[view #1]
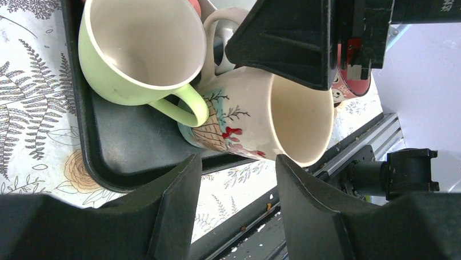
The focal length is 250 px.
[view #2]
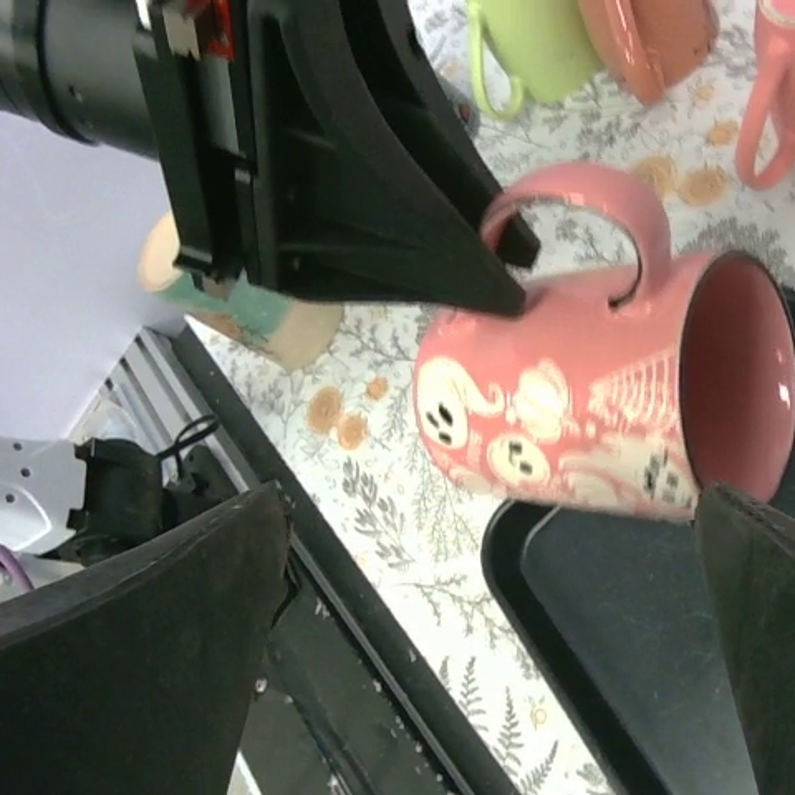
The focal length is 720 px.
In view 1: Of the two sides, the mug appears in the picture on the left.
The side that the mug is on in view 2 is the right.
